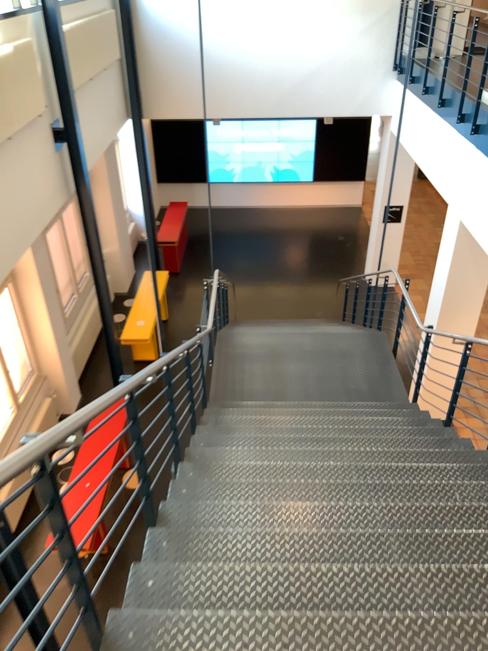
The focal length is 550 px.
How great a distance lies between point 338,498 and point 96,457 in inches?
61.3

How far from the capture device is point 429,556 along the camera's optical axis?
94.1 inches

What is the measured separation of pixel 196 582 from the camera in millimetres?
2184

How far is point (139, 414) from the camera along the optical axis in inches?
111

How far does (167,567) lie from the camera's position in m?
2.31

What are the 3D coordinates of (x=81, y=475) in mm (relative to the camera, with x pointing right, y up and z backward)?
(-539, -524, -1821)

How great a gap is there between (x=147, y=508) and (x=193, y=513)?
0.26 m

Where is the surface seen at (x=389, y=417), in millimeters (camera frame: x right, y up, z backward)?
(1292, -872, -4832)

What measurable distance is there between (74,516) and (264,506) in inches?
54.3

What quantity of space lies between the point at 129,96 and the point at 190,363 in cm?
236

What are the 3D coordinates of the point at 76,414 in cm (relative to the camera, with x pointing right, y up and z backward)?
(-42, -24, -138)

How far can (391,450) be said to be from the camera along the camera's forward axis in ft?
12.8

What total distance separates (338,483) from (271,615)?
4.59 ft

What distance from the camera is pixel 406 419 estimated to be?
473cm

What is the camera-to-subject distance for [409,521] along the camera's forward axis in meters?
2.74

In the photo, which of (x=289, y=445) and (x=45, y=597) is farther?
(x=289, y=445)

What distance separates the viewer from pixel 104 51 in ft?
8.30

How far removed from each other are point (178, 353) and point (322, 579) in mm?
2156

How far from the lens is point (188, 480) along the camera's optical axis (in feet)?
10.9
